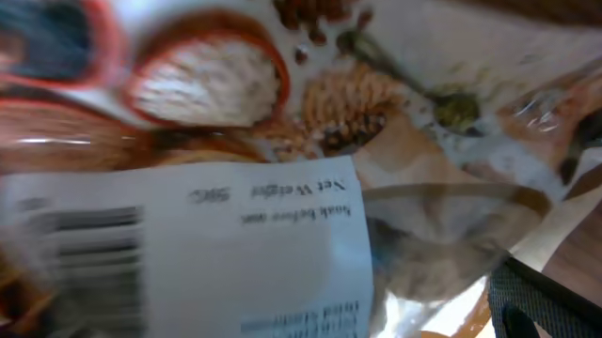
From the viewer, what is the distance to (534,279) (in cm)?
7.4

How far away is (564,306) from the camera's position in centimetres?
6.4

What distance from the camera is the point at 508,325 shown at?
8.3cm
